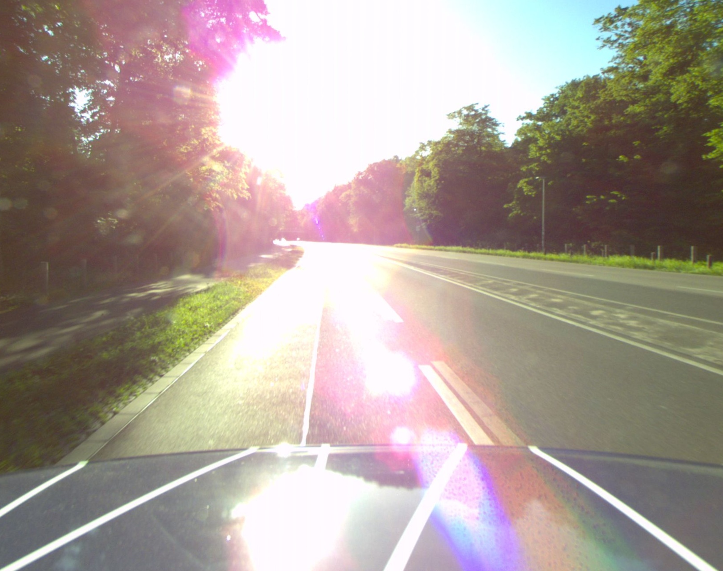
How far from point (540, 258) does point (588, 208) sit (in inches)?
251

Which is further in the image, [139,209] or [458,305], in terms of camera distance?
[139,209]

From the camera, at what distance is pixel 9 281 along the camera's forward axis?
11.0 m

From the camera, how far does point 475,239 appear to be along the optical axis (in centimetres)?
4260

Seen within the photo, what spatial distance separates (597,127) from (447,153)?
21526mm

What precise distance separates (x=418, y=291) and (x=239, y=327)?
574 centimetres

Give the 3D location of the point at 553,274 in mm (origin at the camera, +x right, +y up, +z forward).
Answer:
(7031, 497, 15764)

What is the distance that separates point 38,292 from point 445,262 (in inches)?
709

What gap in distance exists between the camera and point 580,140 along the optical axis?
101 ft

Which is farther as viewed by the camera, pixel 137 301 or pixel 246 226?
pixel 246 226

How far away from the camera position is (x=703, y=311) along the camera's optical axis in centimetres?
844

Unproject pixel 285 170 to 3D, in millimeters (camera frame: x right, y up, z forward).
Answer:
(-13705, 20432, 69182)

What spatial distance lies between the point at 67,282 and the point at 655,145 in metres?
30.5

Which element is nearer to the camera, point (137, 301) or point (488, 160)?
point (137, 301)

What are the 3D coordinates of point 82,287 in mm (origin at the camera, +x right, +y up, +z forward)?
(-8223, -60, 11242)

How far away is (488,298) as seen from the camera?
10.4m

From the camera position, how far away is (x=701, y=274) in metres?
14.5

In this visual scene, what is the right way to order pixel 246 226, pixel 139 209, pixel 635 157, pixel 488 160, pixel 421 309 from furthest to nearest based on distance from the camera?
pixel 488 160 > pixel 246 226 > pixel 635 157 > pixel 139 209 > pixel 421 309

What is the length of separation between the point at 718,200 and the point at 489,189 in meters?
26.4

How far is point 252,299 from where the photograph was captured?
10926mm

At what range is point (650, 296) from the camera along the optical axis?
10393mm

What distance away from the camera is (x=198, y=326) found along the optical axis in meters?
7.61

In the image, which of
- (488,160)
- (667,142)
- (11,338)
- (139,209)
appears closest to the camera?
(11,338)
